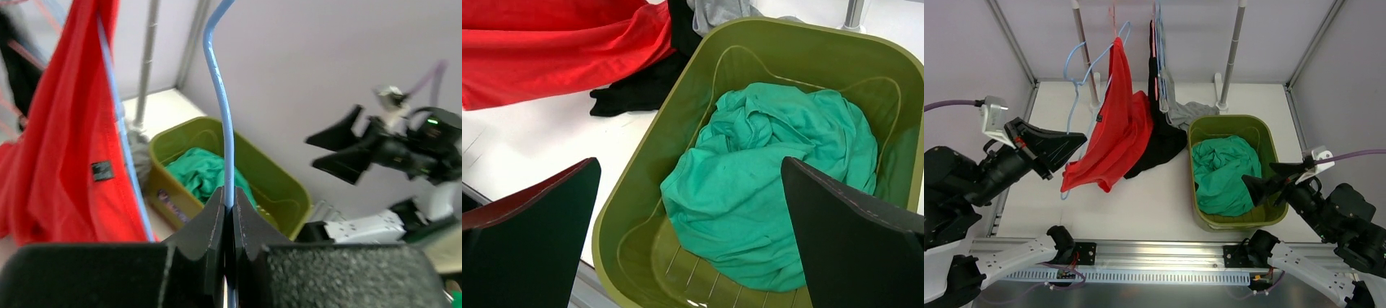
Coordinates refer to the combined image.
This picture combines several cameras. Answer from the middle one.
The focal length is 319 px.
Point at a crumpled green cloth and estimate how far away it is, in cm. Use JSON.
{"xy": [773, 165], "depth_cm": 37.7}
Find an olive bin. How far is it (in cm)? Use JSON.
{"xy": [699, 67], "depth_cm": 43.5}
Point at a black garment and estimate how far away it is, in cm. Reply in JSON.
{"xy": [635, 91], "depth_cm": 60.2}
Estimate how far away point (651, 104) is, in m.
0.586
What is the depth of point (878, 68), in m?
0.402
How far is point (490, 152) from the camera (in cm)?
61.6
